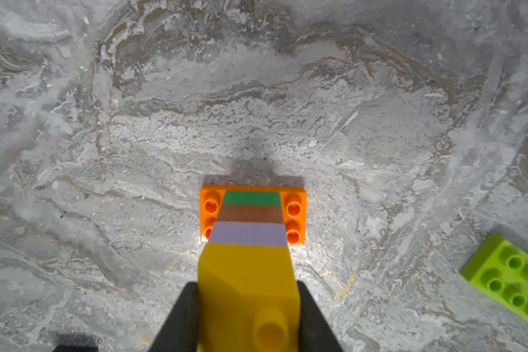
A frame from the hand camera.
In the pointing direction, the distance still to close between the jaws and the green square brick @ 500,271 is 49 millimetres.
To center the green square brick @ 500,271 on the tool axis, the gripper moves 146 millimetres right and 44 millimetres down.
